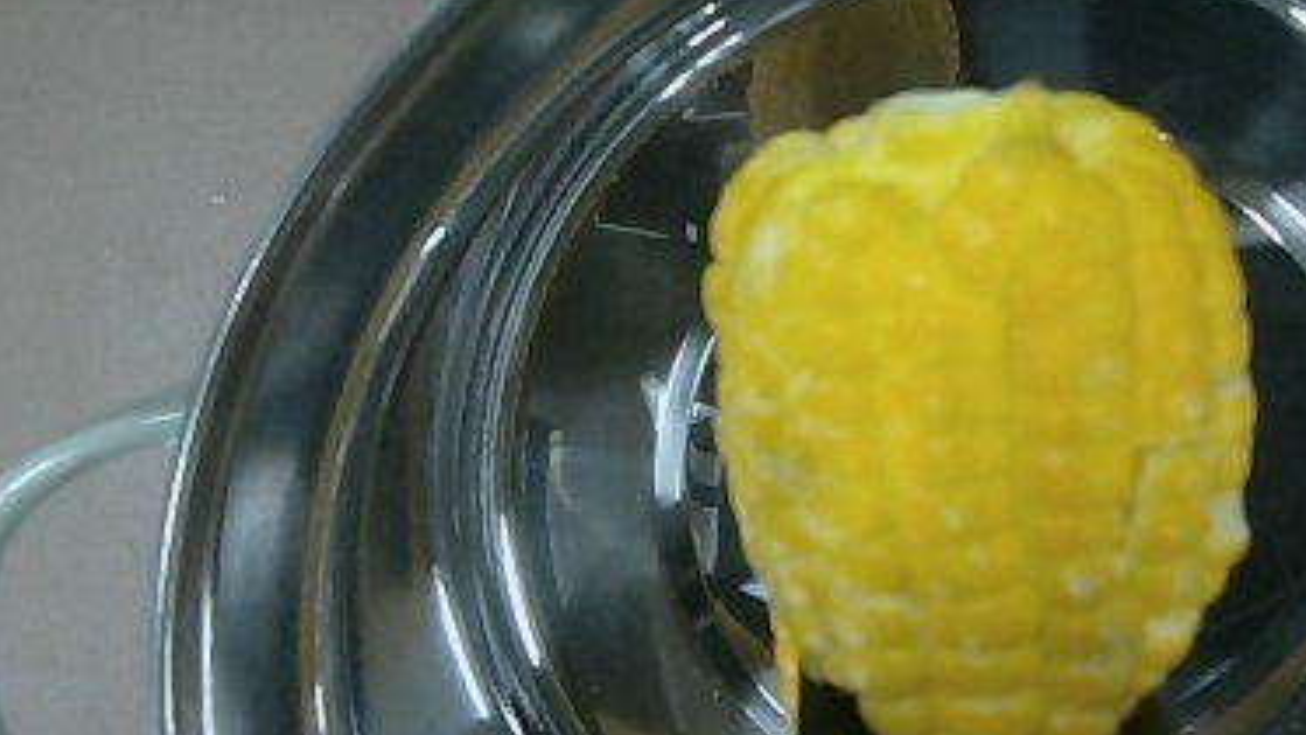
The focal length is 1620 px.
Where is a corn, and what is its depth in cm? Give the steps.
Pixel: (978, 299)
Opposite edges: (754, 566), (1241, 516)
Size in the image = √((1241 - 754)² + (566 - 516)²) = 490 px
True size ≈ 4.7 cm
Depth = focal length × true size / size in the image = 1620 × 4.7 / 490 = 15.5 cm
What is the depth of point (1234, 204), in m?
0.246
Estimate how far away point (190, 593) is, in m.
0.206
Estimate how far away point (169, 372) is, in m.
0.324
